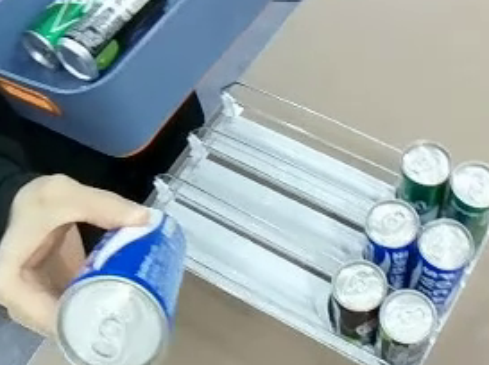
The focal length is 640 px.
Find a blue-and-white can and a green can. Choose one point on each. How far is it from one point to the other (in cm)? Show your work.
Blue-and-white can: at (391, 219), depth ~ 59.7 cm
Green can: at (423, 160), depth ~ 61.9 cm
Gap across the image ~ 7.2 cm
Depth gap = 61.9 - 59.7 = 2.2 cm
Total distance = sqrt(gap across the image**2 + depth gap**2) = sqrt(7.2**2 + 2.2**2) = 7.5 cm
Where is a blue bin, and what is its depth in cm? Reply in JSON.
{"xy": [205, 27], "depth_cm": 53.6}
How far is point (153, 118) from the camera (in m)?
0.53
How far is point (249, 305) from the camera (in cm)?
73.3
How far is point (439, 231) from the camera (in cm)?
58.3
